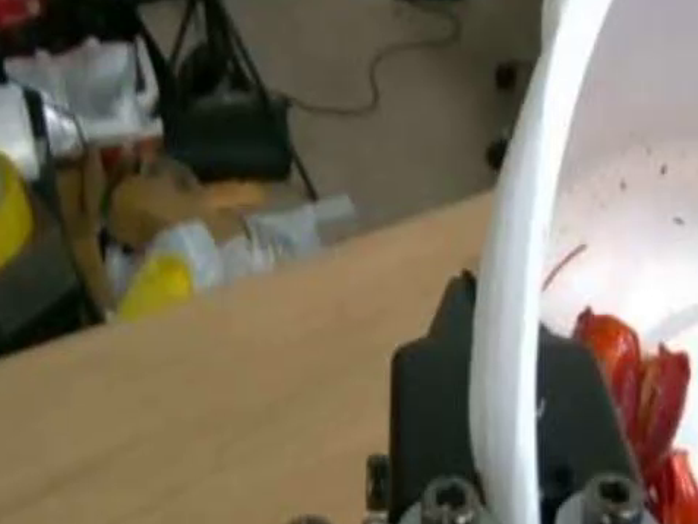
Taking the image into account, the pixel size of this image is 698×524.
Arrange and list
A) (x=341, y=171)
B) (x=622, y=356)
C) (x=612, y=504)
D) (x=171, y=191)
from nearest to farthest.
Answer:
(x=612, y=504)
(x=622, y=356)
(x=171, y=191)
(x=341, y=171)

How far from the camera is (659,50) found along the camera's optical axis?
0.634 ft

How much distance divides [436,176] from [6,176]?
138.3cm

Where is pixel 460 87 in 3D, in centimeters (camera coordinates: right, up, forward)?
(37.4, 43.4, 239.0)

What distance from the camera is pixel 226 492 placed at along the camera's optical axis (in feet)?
1.681

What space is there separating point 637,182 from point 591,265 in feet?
0.085

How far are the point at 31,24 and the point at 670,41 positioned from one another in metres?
2.416

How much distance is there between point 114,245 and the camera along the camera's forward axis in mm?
1732

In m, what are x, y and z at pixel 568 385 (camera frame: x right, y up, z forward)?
(0.039, -0.016, 0.123)

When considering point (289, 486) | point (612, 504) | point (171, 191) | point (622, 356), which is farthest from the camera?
point (171, 191)

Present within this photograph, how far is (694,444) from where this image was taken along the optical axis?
0.193 meters

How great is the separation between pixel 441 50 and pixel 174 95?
37.36 inches

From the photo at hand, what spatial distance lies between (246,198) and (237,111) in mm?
220

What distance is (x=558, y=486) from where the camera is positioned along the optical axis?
10.8cm

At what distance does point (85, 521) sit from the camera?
19.68 inches

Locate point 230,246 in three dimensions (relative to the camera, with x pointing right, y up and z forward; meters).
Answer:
(-0.266, 0.024, 1.668)

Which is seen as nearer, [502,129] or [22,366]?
[22,366]

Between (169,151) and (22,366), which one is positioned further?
(169,151)

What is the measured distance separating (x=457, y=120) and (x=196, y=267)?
1050 millimetres

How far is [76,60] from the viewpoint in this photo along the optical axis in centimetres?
172.6

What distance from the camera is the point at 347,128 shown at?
7.340ft

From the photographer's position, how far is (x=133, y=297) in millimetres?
1367
